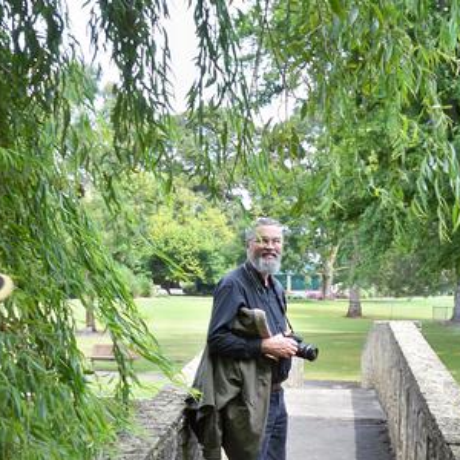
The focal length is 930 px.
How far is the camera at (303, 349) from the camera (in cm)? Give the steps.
Opposite edges: (290, 335), (319, 351)
Physical span ≈ 15.5 cm
Span in pixels = √((319 − 290)² + (351 − 335)²) = 33 px
Distance from the camera = focal length × physical span / span in pixels = 930 × 15.5 / 33 = 436.8 cm
